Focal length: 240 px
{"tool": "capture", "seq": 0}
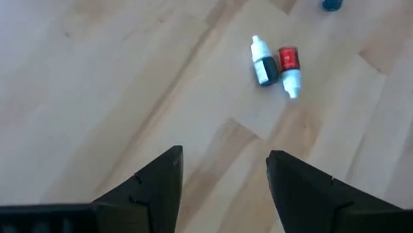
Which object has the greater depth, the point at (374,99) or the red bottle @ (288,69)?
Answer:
The point at (374,99), I'd say.
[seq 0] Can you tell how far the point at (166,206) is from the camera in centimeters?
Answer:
Around 7.4cm.
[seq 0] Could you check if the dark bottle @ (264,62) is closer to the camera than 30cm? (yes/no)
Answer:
yes
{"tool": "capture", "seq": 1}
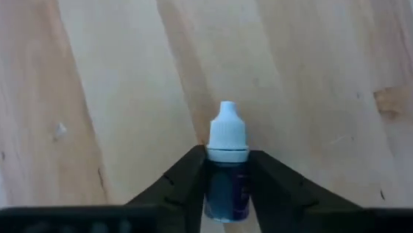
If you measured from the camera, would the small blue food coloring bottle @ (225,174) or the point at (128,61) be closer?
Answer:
The small blue food coloring bottle @ (225,174) is in front.
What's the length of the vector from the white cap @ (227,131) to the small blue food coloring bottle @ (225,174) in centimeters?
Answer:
That's roughly 1.7cm.
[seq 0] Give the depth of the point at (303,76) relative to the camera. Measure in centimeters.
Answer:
Maybe 26.3cm.
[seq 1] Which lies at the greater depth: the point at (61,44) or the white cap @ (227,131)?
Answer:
The point at (61,44) is more distant.
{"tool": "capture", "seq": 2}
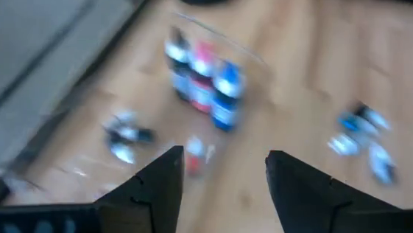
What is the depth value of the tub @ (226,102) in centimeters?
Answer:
I'd estimate 30.0cm.
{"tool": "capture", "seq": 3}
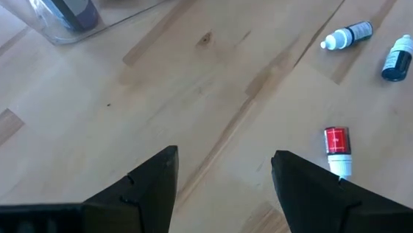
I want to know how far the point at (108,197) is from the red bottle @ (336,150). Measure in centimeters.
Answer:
Roughly 20.1cm in a straight line.
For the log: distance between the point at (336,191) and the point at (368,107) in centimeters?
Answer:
roughly 22.0cm
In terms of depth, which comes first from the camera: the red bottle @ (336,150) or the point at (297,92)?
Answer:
The red bottle @ (336,150) is the nearer one.
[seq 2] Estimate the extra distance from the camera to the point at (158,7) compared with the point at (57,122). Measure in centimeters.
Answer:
16.9cm farther.
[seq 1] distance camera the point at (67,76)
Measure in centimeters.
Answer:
Estimated at 11.8cm.
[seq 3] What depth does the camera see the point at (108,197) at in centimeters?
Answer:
Maybe 6.0cm.
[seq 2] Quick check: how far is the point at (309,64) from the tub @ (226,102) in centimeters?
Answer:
Straight line: 23.7cm.
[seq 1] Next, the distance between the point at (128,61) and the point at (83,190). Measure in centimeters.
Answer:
I get 6.7cm.
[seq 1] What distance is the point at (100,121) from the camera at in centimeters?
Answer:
Depth: 11.8cm.
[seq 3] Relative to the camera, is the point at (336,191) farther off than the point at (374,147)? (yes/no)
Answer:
no
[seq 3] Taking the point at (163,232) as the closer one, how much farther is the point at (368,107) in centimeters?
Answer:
Estimated 16.1cm.
